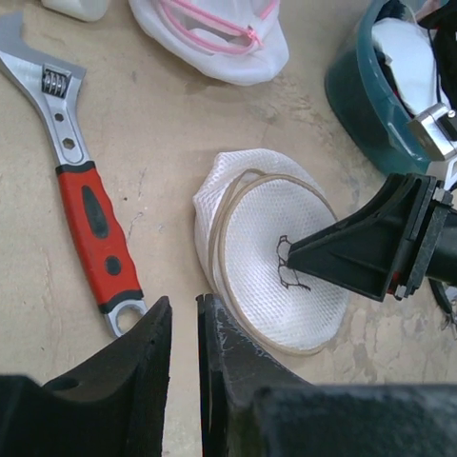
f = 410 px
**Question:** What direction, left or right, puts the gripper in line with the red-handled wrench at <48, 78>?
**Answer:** Easy: left.

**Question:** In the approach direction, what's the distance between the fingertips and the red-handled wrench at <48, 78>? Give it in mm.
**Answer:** 201 millimeters along the approach axis.

